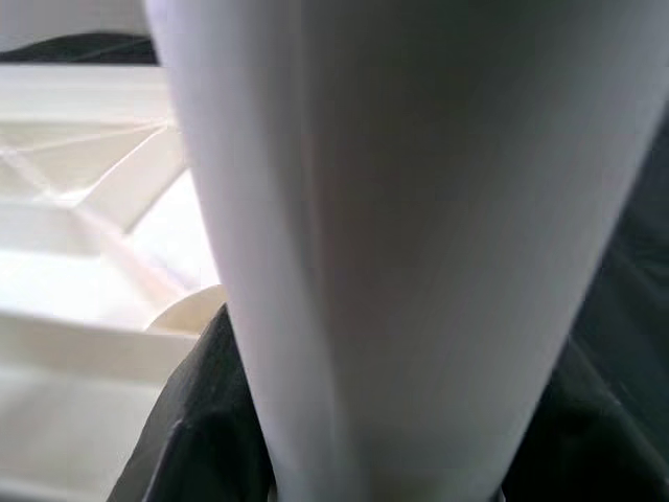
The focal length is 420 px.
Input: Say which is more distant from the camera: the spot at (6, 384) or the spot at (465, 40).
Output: I think the spot at (6, 384).
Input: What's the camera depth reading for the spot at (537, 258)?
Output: The spot at (537, 258) sits about 2.0 inches away.
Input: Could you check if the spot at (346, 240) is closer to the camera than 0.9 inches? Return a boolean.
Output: False
